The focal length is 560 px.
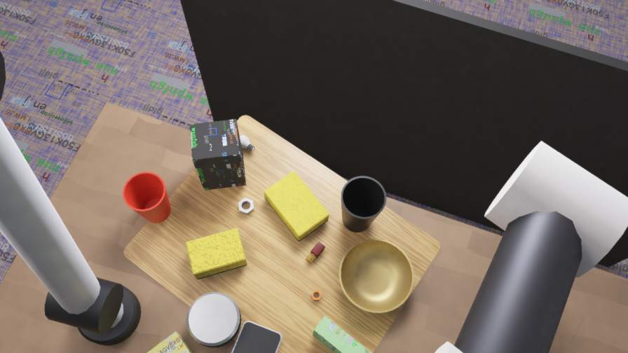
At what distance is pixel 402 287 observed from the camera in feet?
3.08

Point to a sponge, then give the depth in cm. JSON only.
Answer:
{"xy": [296, 206], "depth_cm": 97.0}

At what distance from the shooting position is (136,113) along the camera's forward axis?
1069mm

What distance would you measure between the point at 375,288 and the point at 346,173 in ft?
2.87

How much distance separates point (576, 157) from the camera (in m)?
1.28

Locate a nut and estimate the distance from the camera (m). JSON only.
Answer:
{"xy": [246, 202], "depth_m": 0.996}

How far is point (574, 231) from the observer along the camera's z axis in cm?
57.0

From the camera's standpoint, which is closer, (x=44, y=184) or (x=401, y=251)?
(x=401, y=251)

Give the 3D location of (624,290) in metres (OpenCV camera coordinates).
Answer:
(0.538, 0.197, 0.966)

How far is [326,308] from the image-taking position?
36.83 inches

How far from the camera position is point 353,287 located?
37.13 inches

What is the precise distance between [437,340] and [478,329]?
42.4 cm

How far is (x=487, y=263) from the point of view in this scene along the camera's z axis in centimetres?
97.6

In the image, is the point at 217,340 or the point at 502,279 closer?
the point at 502,279

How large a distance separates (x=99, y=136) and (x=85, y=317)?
40.0 centimetres

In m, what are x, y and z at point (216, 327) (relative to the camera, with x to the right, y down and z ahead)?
(-0.155, 0.239, 0.883)

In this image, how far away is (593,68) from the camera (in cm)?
101.3

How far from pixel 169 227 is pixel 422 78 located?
622 millimetres

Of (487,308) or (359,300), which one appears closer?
(487,308)

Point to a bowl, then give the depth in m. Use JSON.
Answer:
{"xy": [376, 275], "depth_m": 0.956}
